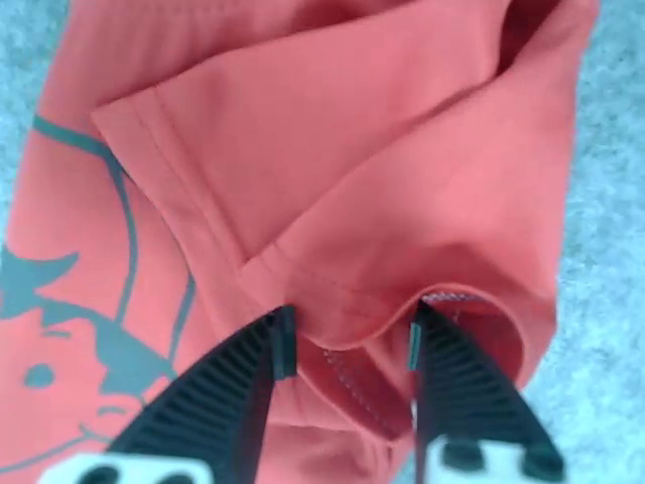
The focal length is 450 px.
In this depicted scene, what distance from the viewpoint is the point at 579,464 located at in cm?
16.8

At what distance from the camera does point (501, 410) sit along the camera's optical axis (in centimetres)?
8.7

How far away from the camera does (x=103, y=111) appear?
11.2 cm

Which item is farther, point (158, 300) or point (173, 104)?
point (158, 300)

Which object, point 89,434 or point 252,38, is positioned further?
point 89,434

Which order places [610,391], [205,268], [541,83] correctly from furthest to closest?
[610,391]
[205,268]
[541,83]

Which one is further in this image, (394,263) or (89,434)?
(89,434)

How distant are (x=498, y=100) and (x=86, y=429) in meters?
0.168

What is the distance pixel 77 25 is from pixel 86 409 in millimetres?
124

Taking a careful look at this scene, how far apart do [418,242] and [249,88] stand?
5.8cm

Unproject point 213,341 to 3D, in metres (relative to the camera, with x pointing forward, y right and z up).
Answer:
(0.147, -0.035, -0.032)

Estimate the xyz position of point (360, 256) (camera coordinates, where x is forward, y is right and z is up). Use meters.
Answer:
(0.121, 0.010, -0.004)

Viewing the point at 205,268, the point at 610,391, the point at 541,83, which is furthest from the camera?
the point at 610,391

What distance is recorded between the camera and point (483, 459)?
0.244 ft

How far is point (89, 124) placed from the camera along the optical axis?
11.6 centimetres

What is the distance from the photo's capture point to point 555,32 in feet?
0.318

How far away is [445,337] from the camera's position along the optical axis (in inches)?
4.32

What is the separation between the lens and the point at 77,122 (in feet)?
0.382

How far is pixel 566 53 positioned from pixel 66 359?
0.547 feet

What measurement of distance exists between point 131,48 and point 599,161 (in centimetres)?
12.9

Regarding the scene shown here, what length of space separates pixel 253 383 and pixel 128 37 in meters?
0.086

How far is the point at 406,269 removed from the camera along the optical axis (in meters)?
0.120

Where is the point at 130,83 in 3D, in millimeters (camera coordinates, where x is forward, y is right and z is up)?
(111, -46, 39)
